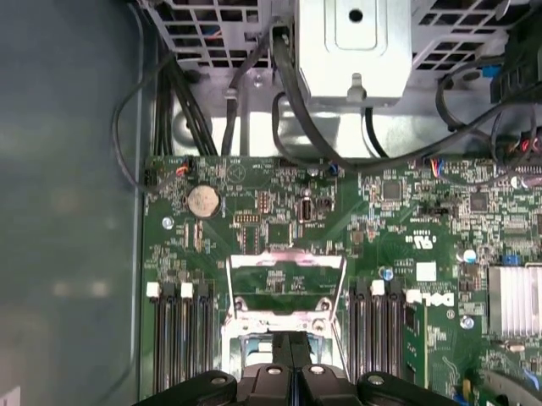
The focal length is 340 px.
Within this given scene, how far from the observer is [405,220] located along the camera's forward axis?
8.72 inches

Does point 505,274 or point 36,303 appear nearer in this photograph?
point 36,303

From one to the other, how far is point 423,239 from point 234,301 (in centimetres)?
13.0

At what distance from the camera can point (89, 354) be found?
15.9 centimetres

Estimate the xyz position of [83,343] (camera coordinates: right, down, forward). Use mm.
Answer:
(-86, 63, 154)

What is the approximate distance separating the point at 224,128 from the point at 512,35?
0.178m

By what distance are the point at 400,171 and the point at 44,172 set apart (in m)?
0.198

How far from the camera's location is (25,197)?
0.117 meters

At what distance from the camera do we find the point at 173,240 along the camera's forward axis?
220 millimetres

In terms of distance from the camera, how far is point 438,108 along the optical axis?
0.213 meters

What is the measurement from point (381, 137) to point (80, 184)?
19.0 cm

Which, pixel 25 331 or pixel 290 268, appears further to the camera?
pixel 290 268

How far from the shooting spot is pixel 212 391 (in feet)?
0.299

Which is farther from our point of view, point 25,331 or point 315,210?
point 315,210

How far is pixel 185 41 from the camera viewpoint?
0.197 meters

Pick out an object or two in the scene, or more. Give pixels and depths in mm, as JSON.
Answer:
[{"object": "glossy green board", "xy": [389, 219], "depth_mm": 221}, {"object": "ridged grey heatsink", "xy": [513, 299], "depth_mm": 208}]

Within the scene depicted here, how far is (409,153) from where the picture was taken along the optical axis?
217 millimetres

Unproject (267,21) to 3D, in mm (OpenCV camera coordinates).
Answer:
(-1, -100, 179)
